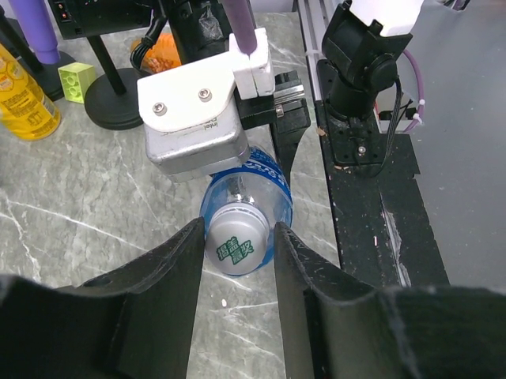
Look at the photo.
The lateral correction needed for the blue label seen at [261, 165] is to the right.
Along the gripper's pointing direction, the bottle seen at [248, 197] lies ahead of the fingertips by 0.018 meters.
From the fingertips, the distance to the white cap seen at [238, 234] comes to 0.006 meters.
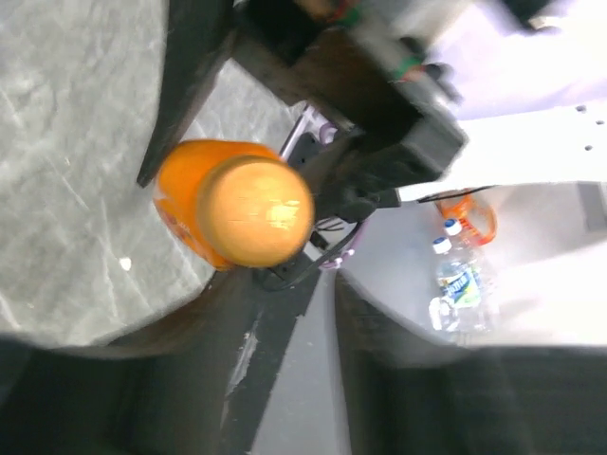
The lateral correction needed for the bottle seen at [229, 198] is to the left.
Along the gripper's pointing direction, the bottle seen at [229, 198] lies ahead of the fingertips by 0.005 meters.
